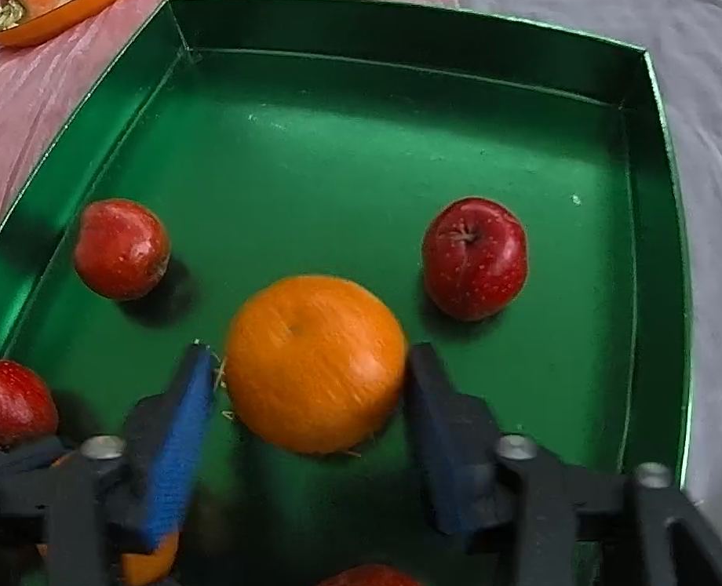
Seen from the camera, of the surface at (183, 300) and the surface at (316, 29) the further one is the surface at (316, 29).
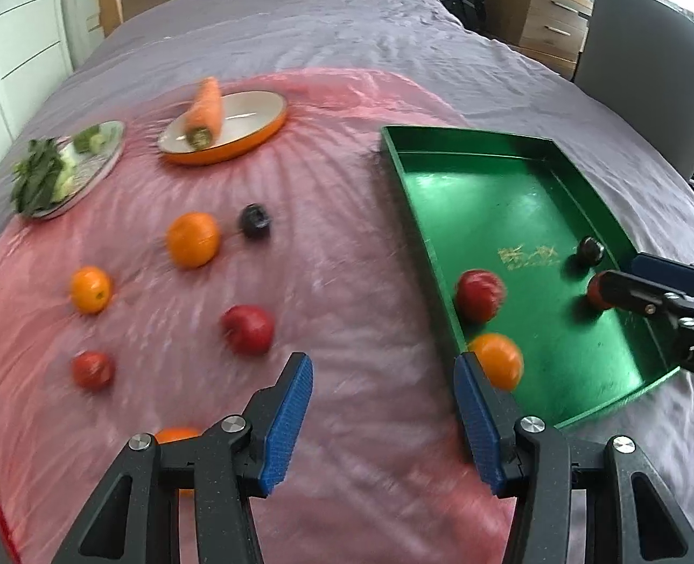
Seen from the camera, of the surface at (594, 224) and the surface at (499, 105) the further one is the surface at (499, 105).
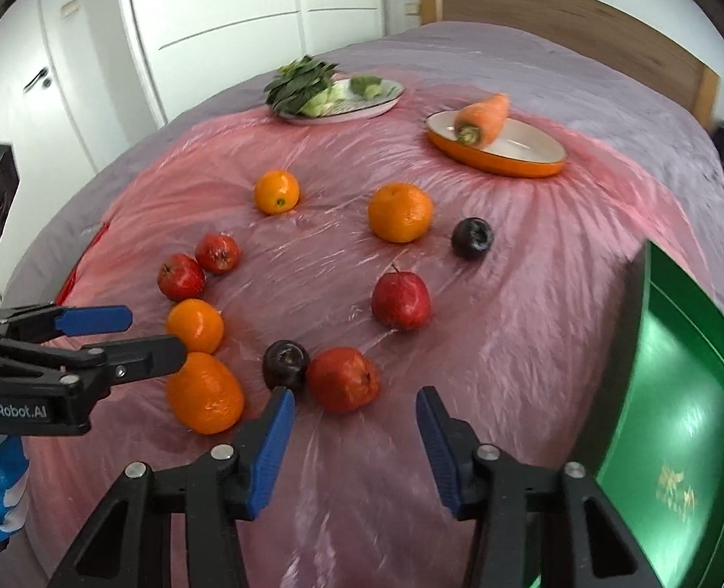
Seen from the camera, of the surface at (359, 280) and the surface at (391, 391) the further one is the surface at (359, 280).
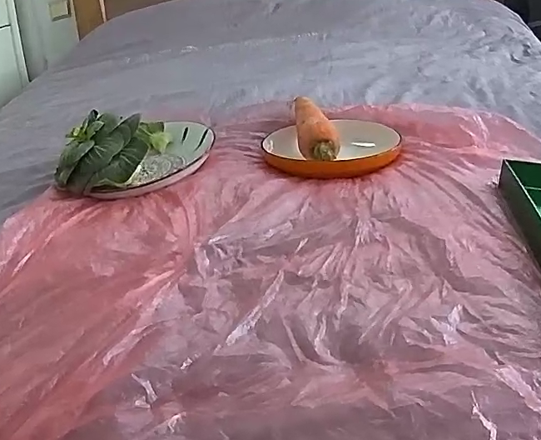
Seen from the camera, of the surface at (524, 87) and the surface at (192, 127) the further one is the surface at (524, 87).
